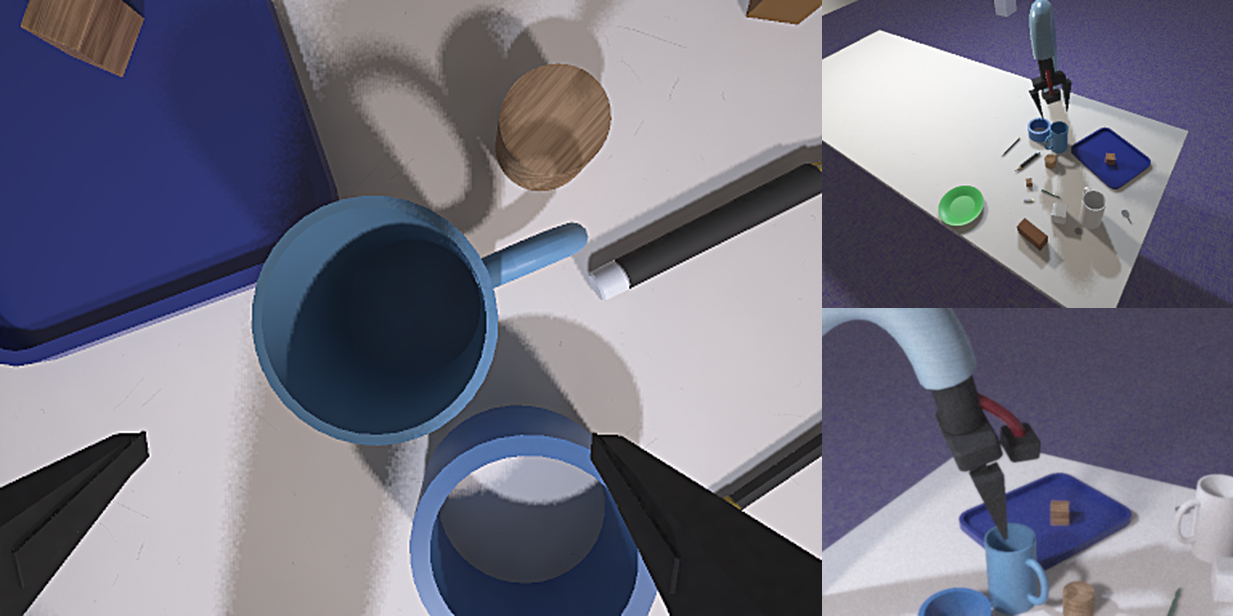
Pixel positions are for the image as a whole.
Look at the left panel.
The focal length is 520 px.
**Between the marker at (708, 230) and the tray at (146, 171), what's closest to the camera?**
marker

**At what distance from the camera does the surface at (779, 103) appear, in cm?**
22.0

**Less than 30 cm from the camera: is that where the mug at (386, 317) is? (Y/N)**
Y.

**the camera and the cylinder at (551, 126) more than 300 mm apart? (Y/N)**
N.

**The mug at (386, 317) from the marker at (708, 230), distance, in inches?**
5.5

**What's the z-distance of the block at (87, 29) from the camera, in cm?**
22.2

